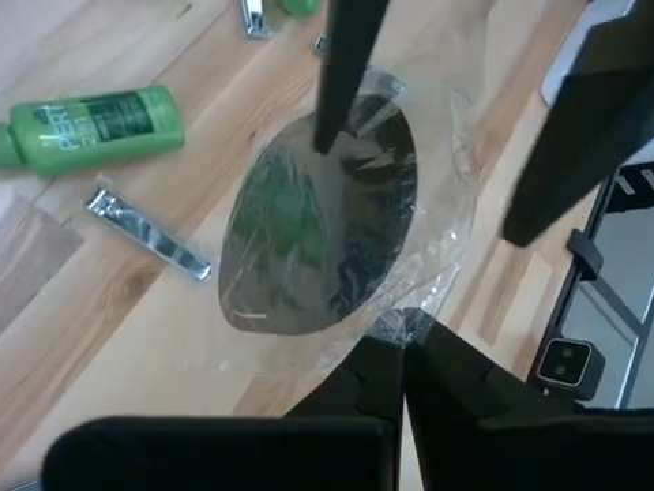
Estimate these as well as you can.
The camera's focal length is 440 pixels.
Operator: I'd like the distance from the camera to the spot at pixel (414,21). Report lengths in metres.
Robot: About 0.39 metres from the camera.
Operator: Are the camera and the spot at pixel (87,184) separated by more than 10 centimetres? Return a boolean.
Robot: True
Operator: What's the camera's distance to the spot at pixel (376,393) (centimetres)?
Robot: Approximately 6 centimetres.
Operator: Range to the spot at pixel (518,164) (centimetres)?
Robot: Roughly 43 centimetres.
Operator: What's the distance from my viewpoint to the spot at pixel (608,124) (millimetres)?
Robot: Roughly 101 millimetres from the viewpoint.
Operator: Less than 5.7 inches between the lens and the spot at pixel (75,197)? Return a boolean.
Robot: False
